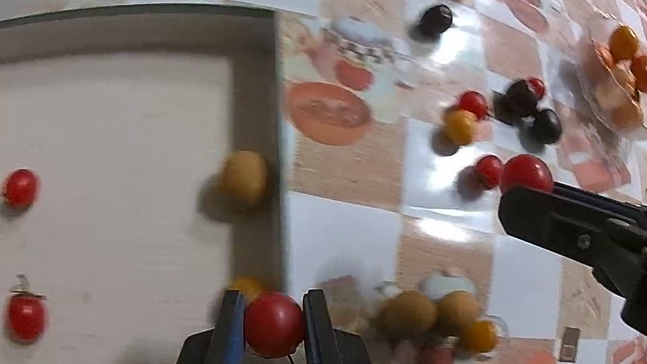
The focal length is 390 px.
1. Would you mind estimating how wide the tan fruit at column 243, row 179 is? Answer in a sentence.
A grasp on the tan fruit at column 243, row 179 requires a jaw opening of about 2.3 centimetres.
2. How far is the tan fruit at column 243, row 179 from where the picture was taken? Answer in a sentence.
The tan fruit at column 243, row 179 has a depth from the camera of 17.9 centimetres.
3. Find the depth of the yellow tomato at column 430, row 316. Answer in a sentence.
Along the camera's viewing axis, the yellow tomato at column 430, row 316 is 17.7 centimetres out.
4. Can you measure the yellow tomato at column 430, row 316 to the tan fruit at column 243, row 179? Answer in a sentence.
The distance of the yellow tomato at column 430, row 316 from the tan fruit at column 243, row 179 is about 11.3 centimetres.
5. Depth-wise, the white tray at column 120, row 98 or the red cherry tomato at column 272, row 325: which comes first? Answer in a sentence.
For the white tray at column 120, row 98 versus the red cherry tomato at column 272, row 325, closer to the camera is the red cherry tomato.
